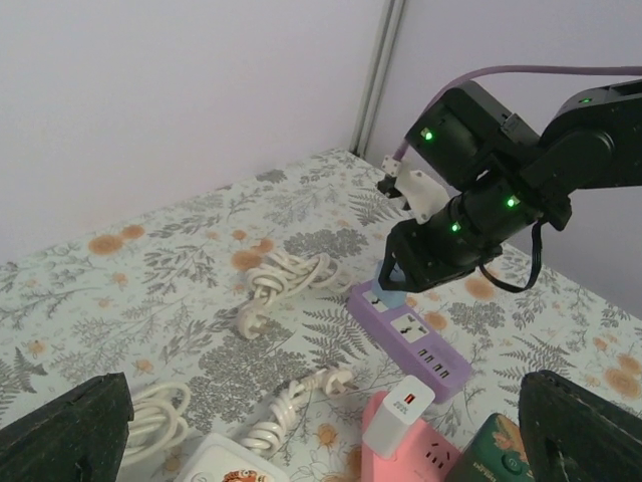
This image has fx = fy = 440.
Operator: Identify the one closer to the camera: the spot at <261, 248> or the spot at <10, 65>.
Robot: spot at <10, 65>
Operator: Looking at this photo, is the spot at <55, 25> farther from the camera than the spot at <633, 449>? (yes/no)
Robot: Yes
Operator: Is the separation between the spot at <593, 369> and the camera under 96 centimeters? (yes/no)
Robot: Yes
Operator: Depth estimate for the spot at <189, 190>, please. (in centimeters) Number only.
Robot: 64.9
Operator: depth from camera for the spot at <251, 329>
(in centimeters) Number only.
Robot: 47.8
